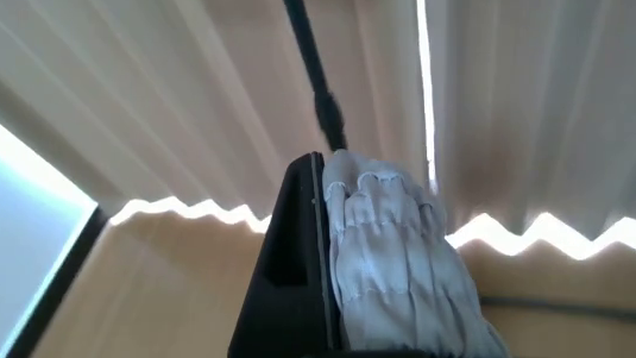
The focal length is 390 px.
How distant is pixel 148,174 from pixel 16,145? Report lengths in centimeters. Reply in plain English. The distance of pixel 16,145 from pixel 148,174 is about 47 cm.
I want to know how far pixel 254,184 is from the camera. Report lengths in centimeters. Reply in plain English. The range from the camera to pixel 254,184 is 124 cm.
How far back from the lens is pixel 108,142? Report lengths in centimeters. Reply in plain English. The camera is separated from pixel 108,142 by 123 cm.
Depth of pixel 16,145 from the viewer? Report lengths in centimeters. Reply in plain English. Seen from the camera, pixel 16,145 lies at a depth of 130 cm.
